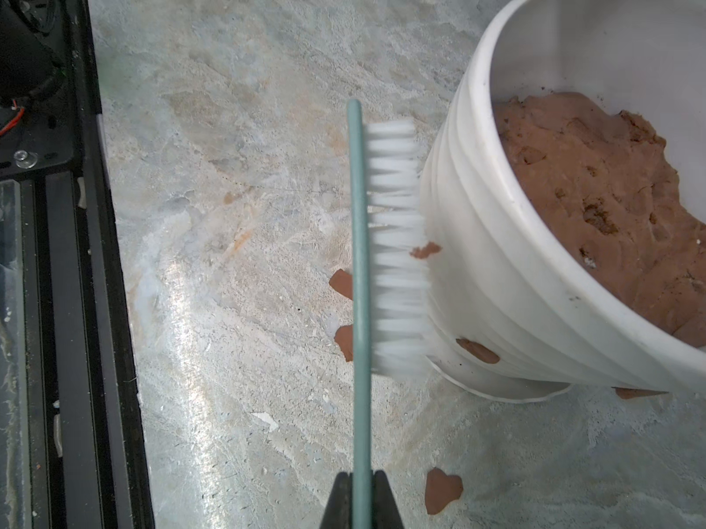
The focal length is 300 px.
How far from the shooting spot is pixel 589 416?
257 millimetres

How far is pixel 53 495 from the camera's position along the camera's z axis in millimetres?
206

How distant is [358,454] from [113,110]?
344 millimetres

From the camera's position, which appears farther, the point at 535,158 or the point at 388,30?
the point at 388,30

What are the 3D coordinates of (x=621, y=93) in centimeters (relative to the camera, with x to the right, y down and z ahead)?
(14.9, -8.9, 16.4)

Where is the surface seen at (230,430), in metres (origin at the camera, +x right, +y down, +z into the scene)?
(-0.094, 0.118, 0.228)

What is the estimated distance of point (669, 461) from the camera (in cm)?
26.0

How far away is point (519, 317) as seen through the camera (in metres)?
0.11

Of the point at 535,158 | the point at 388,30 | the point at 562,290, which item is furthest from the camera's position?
the point at 388,30

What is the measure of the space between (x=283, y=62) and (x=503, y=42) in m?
0.25

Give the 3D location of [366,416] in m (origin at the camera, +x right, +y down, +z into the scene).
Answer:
(0.003, 0.036, 0.076)

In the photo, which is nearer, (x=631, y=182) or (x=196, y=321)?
(x=631, y=182)

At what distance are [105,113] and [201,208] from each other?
0.13m

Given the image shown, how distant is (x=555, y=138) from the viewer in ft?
0.49

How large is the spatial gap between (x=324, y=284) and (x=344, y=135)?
0.453 ft

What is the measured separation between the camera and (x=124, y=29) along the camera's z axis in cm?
29.2

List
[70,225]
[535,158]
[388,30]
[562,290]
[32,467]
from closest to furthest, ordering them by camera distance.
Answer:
[562,290]
[535,158]
[32,467]
[70,225]
[388,30]

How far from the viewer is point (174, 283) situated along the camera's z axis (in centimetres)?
24.4

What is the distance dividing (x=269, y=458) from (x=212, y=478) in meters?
0.04

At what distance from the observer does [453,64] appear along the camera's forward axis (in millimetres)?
318

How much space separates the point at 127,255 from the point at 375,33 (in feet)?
1.04

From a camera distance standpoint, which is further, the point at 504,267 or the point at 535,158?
the point at 535,158

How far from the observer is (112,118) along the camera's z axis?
0.886ft
